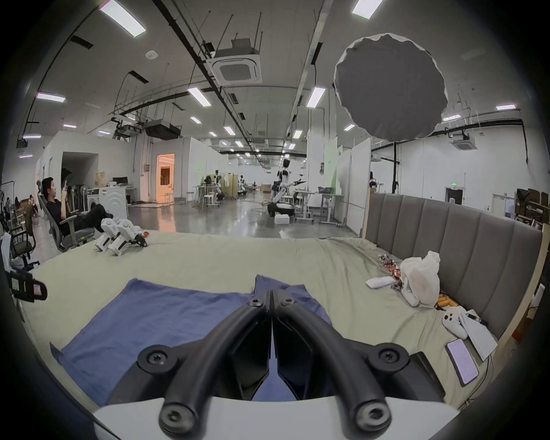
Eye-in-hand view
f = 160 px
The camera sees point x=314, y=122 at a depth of 5360 mm.
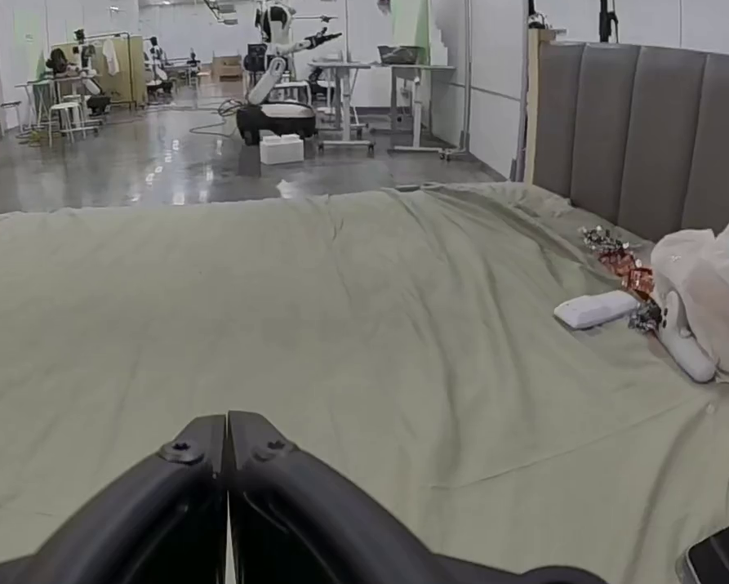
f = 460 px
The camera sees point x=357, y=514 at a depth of 72 mm.
